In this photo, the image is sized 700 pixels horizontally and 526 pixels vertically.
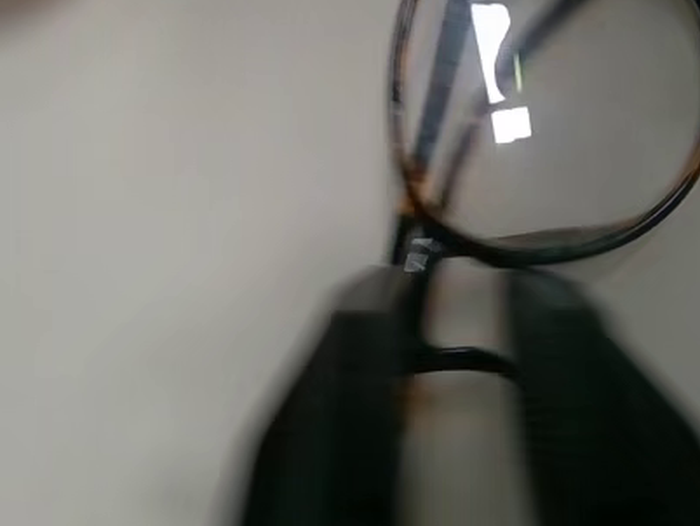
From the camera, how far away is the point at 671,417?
7.0cm

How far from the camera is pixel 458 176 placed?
11.2cm

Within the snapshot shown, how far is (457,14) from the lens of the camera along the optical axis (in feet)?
0.374

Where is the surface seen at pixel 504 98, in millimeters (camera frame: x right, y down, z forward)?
(26, -27, 111)

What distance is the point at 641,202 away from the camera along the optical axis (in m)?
0.100

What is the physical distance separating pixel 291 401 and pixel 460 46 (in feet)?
0.227

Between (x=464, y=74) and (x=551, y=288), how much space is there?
0.043m

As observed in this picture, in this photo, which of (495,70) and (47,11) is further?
(47,11)

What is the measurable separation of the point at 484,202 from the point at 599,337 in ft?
0.124

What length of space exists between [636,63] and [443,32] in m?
0.032

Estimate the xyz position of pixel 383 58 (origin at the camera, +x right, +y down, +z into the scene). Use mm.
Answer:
(6, -37, 121)

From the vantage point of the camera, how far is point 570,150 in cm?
10.6

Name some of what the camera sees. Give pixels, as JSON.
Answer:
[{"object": "glasses", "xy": [552, 96]}]

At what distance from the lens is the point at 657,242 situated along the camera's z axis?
9.8 cm

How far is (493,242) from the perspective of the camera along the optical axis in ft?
0.357

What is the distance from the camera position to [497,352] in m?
0.106

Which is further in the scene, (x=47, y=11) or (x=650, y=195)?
(x=47, y=11)
